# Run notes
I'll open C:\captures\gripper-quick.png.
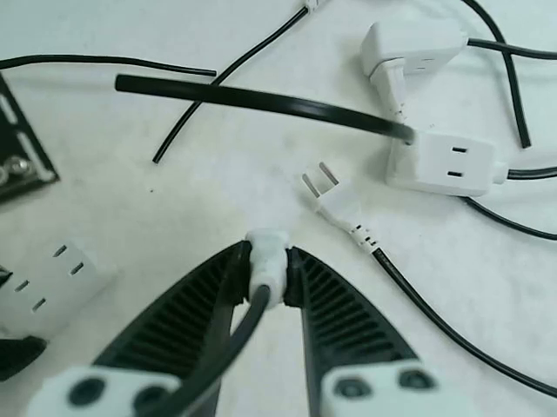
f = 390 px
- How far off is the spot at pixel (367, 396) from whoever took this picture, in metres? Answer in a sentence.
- It's 0.072 m away.
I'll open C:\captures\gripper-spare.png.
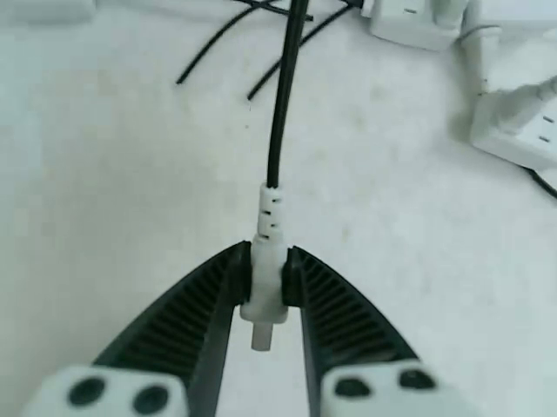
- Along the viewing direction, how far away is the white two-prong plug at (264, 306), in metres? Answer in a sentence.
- It's roughly 0.131 m from the lens.
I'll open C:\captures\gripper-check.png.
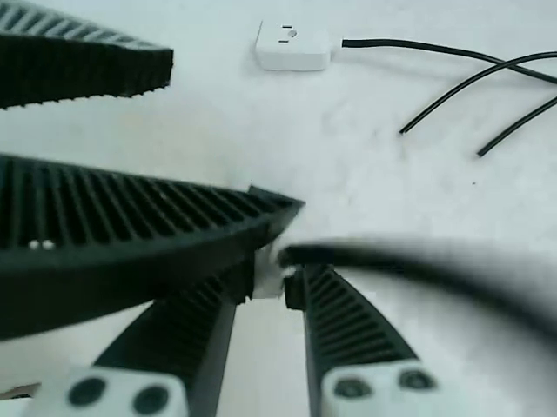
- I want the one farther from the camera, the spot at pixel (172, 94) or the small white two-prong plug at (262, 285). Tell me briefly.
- the spot at pixel (172, 94)
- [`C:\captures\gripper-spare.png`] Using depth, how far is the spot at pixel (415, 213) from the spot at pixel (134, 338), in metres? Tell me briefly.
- roughly 0.179 m
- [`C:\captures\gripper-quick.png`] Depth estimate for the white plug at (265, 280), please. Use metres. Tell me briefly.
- 0.117 m or so.
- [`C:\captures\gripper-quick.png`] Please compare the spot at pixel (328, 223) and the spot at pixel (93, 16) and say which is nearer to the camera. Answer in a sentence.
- The spot at pixel (328, 223) is nearer the lens.
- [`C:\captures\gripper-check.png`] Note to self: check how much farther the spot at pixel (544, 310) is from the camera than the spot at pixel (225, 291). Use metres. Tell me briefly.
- Just about 0.078 m.
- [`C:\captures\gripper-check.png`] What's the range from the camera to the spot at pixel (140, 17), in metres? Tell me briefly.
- Roughly 0.334 m from the viewpoint.
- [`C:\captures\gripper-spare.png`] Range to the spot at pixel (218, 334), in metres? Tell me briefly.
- About 0.101 m from the camera.
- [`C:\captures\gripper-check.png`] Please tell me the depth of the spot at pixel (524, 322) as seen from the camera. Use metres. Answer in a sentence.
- It's about 0.188 m away.
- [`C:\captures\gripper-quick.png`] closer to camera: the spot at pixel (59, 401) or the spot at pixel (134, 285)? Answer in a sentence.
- The spot at pixel (59, 401) is the nearer one.
